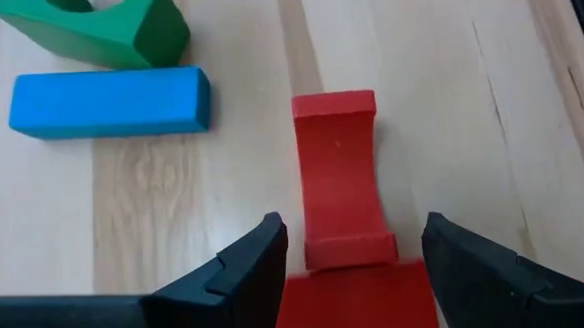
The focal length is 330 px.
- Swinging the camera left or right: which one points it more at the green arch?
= left
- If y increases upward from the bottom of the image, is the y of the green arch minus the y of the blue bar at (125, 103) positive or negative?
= positive
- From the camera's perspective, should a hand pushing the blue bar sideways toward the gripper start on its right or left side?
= left
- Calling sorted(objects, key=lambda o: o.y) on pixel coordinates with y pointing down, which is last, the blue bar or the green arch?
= the blue bar
